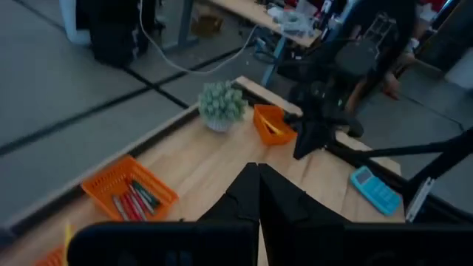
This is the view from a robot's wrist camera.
1. Once the picture is rotated 180 degrees, which would have the smaller top-origin y pixel value, the plant seen at (222, 104) or the calculator seen at (378, 193)?
the calculator
2. Treated as a south-up map, would the calculator seen at (378, 193) lie to the south of the plant seen at (222, 104)?
no
3. To move the view from the plant seen at (222, 104) over to the calculator seen at (378, 193), should the camera pan left or right?
right
4. If the plant seen at (222, 104) were pushed sideways until it fit snugly against the calculator seen at (378, 193), which way would it travel in the photo, left or right?
right
